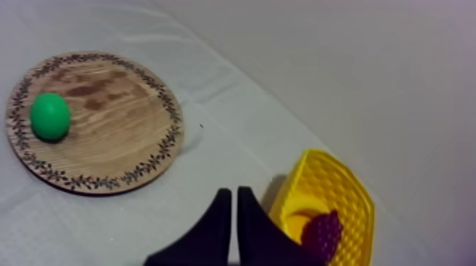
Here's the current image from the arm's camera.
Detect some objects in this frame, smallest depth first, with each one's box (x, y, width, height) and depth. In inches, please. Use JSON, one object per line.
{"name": "green egg", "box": [30, 93, 41, 48], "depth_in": 11.6}
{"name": "round wooden plate", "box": [6, 52, 177, 143], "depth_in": 16.1}
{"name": "purple grape bunch", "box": [301, 210, 43, 53], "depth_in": 16.4}
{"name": "yellow plastic basket", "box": [270, 149, 105, 117], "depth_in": 19.2}

